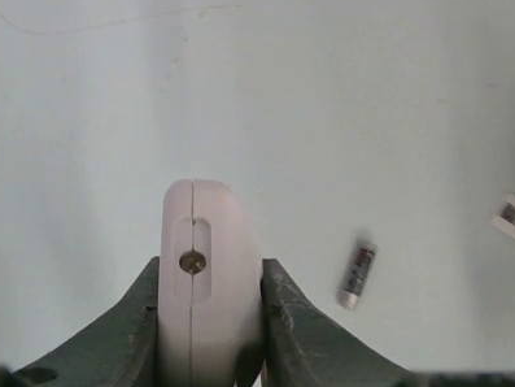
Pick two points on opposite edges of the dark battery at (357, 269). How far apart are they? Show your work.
True size ≈ 4.4 cm
Endpoints: (345, 308), (367, 240)
Size in the image = √((367 − 345)² + (308 − 240)²) = 71 px
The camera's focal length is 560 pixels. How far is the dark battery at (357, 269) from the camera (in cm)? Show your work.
Distance = focal length × true size / size in the image = 560 × 4.4 / 71 = 34.7 cm
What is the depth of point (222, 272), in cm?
10.3
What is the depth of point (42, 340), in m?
0.343
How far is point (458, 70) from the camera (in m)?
0.360
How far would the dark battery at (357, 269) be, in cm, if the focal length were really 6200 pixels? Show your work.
Distance = focal length × true size / size in the image = 6200 × 4.4 / 71 = 384.2 cm
